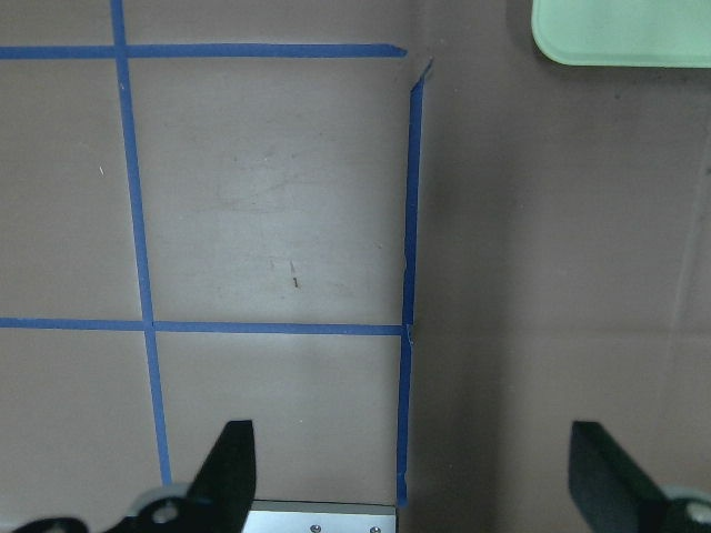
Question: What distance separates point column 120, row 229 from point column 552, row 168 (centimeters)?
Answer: roughly 37.9 centimeters

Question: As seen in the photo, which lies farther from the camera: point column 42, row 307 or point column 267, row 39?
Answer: point column 42, row 307

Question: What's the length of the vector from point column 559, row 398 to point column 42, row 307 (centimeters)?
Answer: roughly 49.5 centimeters

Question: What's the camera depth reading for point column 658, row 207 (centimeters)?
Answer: roughly 44.1 centimeters

